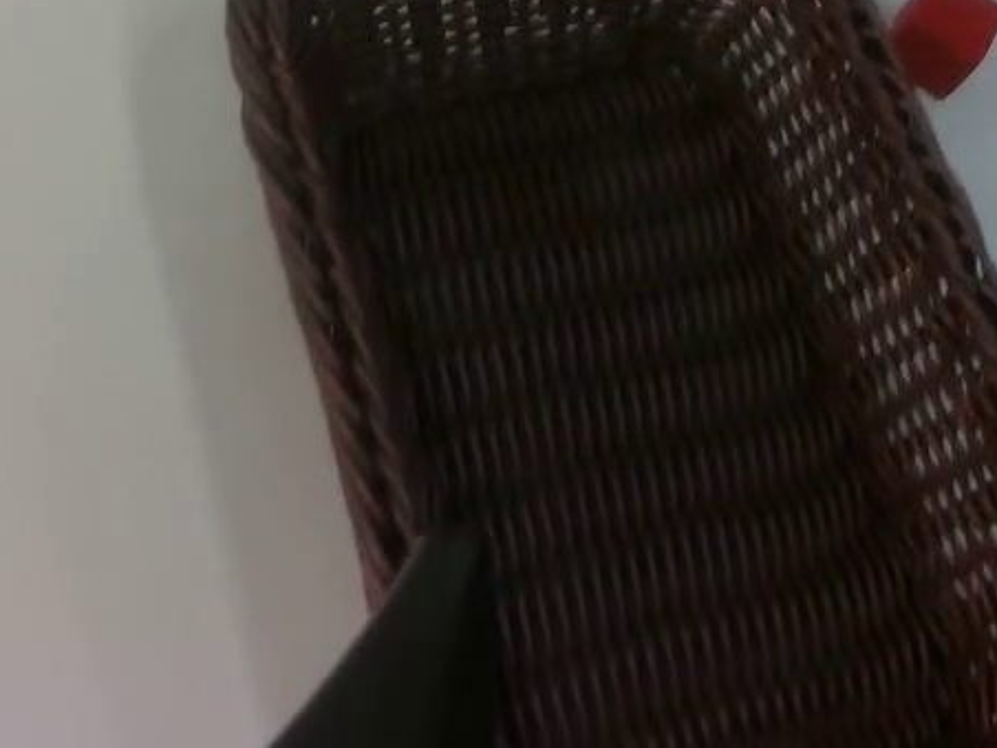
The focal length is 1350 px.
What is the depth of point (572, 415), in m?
0.399
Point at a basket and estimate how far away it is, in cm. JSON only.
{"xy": [654, 307], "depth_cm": 42.0}
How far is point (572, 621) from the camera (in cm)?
37.4
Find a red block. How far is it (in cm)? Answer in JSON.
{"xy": [949, 20], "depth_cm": 47.3}
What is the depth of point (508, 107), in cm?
44.1
